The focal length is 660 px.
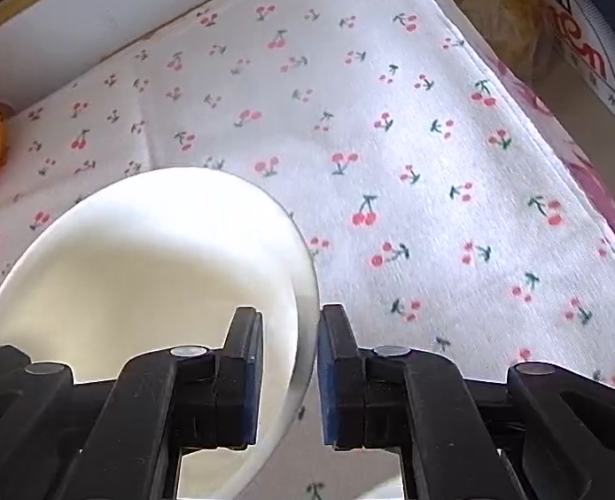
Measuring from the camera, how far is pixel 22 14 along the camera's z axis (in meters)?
0.449

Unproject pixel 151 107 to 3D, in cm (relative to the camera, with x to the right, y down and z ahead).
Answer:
(-10.4, -9.3, 42.5)

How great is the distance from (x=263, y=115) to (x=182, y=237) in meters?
0.216

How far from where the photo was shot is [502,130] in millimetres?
313

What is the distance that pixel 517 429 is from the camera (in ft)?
0.285

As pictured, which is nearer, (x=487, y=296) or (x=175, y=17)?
(x=487, y=296)

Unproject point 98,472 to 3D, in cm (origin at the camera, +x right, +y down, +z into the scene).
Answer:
(-2.2, 2.4, 6.6)

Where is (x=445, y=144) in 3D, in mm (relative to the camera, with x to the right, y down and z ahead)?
(69, -51, 322)

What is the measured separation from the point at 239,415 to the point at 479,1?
642mm

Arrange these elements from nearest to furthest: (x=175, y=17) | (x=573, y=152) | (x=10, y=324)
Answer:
(x=10, y=324), (x=573, y=152), (x=175, y=17)

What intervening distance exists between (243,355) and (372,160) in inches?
9.53

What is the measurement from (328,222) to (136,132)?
0.163 metres

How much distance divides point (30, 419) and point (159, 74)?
1.311 feet

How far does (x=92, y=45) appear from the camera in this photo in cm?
48.4

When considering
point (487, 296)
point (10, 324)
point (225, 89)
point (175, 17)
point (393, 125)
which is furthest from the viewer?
point (175, 17)

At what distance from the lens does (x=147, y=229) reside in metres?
0.186

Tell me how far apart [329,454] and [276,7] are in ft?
1.009

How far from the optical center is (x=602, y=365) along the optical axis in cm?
24.0

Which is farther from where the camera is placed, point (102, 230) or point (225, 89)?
point (225, 89)

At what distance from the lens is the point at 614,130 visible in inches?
25.59

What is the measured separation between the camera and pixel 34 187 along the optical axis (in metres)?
0.426

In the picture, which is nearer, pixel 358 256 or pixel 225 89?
pixel 358 256

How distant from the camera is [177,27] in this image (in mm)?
467
